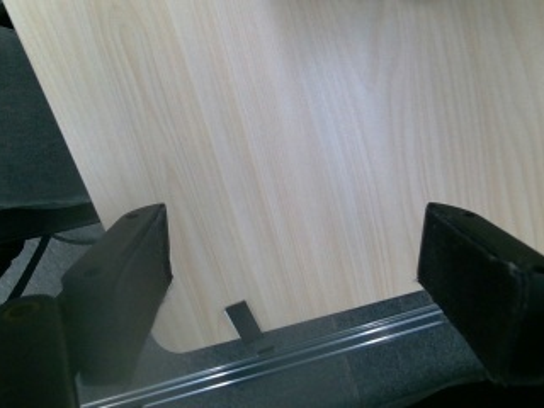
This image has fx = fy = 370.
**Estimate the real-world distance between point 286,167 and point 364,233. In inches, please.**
3.7 inches

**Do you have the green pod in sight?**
no

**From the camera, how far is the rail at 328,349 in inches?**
46.4 inches

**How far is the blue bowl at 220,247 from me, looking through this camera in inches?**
not in the image

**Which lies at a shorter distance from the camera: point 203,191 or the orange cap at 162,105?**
not in frame

